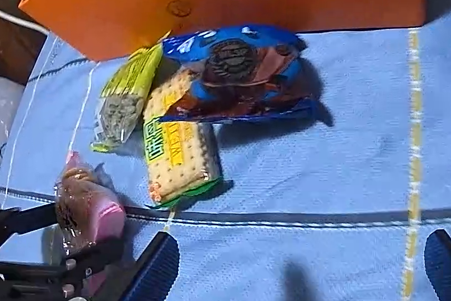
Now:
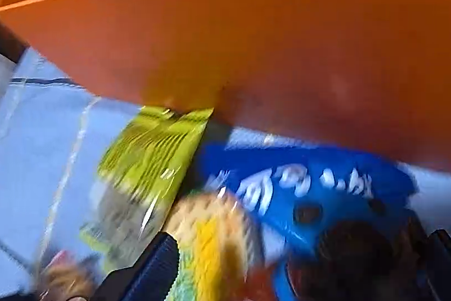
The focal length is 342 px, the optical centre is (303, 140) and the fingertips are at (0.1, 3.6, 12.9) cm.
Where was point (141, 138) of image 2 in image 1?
[128, 64]
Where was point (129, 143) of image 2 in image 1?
[120, 70]
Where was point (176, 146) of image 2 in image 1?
[148, 56]
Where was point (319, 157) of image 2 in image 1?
[228, 27]
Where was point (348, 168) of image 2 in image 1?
[241, 26]
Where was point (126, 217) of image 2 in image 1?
[118, 109]
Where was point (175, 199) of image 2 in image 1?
[149, 90]
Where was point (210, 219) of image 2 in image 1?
[171, 92]
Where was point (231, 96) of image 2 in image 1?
[176, 14]
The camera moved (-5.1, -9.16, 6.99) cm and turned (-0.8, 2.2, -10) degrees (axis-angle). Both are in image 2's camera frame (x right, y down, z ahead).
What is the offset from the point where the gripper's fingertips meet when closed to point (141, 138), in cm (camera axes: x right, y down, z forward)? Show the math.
In image 1: (128, 64)
Lens distortion: too large to triangulate
Depth by eye ≈ 18.3 cm
Right of the camera ≈ -9.4 cm
Down from the camera ≈ -0.1 cm
Offset = (right, down, depth) - fingertips = (-9.4, -0.1, 18.3) - (0.1, 3.6, 12.9) = (-9.5, -3.7, 5.4) cm
Between the fingers? no
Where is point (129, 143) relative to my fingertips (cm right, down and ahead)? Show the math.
In image 1: (120, 70)
Lens distortion: too large to triangulate
Depth by eye ≈ 18.5 cm
Right of the camera ≈ -10.3 cm
Down from the camera ≈ 0.1 cm
Offset = (right, down, depth) - fingertips = (-10.3, 0.1, 18.5) - (0.1, 3.6, 12.9) = (-10.4, -3.5, 5.6) cm
Between the fingers? no
